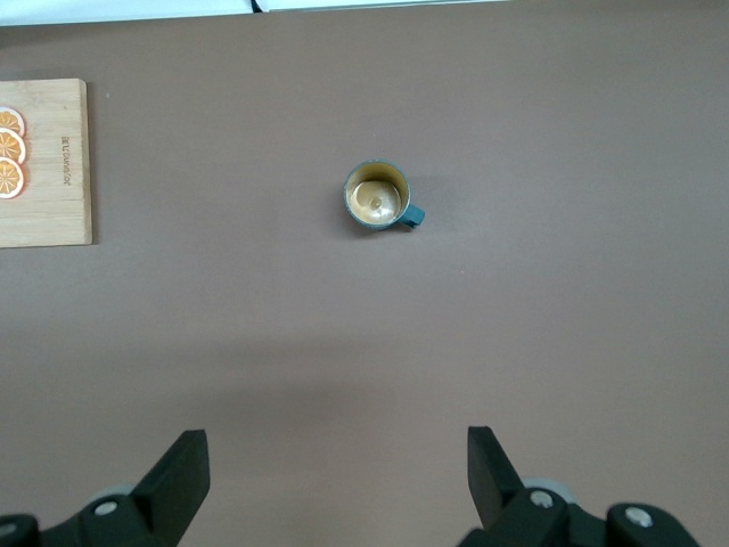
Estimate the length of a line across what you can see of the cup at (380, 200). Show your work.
True span ≈ 9.4 cm
Endpoints: (361, 164), (392, 224)
Span in pixels = √((392 − 361)² + (224 − 164)²) = 68 px
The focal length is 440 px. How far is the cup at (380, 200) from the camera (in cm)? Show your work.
Distance = focal length × true span / span in pixels = 440 × 9.4 / 68 = 60.8 cm
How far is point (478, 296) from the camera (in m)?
0.634
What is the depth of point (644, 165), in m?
0.626
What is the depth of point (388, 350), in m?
0.638
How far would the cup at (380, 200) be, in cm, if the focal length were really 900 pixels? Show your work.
Distance = focal length × true span / span in pixels = 900 × 9.4 / 68 = 124.4 cm
